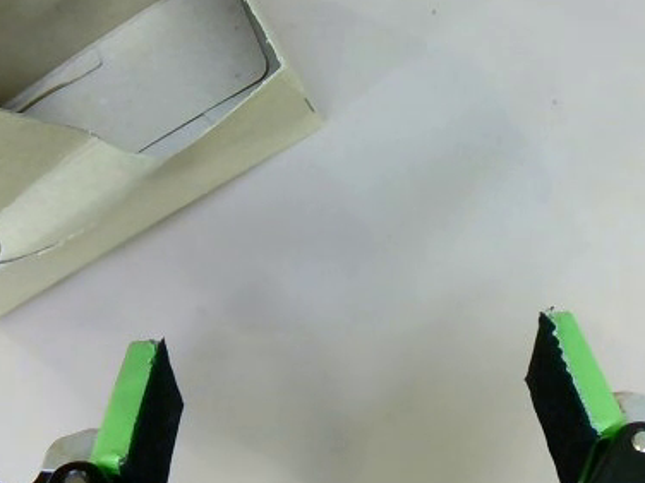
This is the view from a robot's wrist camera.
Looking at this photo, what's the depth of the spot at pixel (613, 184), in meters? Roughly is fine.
0.22 meters

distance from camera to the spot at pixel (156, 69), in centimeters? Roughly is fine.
25 centimeters

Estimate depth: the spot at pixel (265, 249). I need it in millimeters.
243 millimeters

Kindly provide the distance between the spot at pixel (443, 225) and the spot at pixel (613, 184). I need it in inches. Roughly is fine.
3 inches

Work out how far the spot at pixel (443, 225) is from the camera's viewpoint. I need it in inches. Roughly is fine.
9 inches

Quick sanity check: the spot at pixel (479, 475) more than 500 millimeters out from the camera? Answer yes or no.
No

